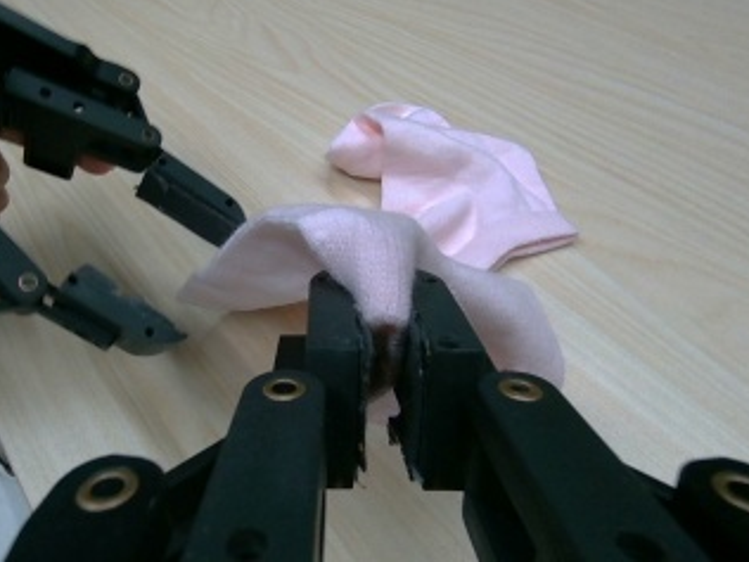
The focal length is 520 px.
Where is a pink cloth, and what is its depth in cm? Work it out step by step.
Location: (461, 176)
Edge pixels: (364, 114), (549, 247)
Size in the image = √((549 − 364)² + (247 − 114)²) = 228 px
Actual size ≈ 10.8 cm
Depth = focal length × actual size ÷ size in the image = 520 × 10.8 ÷ 228 = 24.6 cm
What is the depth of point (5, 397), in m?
0.212
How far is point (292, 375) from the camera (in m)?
0.074
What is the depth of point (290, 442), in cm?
6.1
